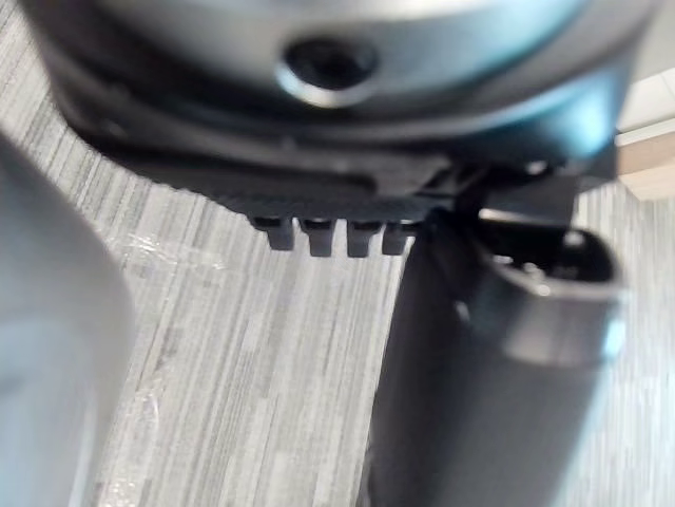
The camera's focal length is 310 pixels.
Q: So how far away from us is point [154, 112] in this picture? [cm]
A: It's 4.5 centimetres away.
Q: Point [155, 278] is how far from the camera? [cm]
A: Point [155, 278] sits about 52.1 centimetres away.
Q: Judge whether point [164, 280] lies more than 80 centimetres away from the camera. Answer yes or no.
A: no
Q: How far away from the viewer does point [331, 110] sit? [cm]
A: It's 4.6 centimetres away.
